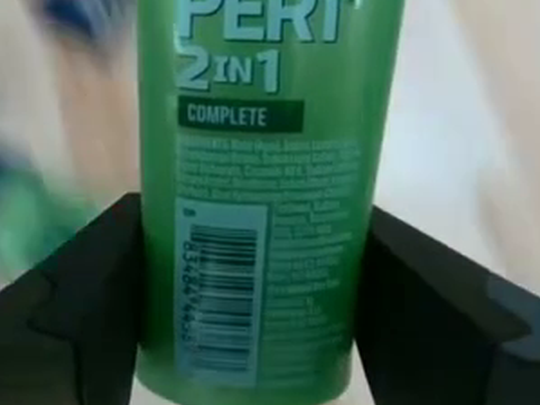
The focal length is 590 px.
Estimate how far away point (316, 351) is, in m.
0.086
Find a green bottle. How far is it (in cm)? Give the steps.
Pixel: (270, 102)
Opposite edges: (141, 103), (387, 103)
Span in pixels = 387 - 141 = 246 px
Actual span: about 3.4 cm
Depth = focal length * actual span / span in pixels = 590 * 3.4 / 246 = 8.2 cm
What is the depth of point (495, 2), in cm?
25.1
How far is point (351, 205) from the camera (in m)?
0.083
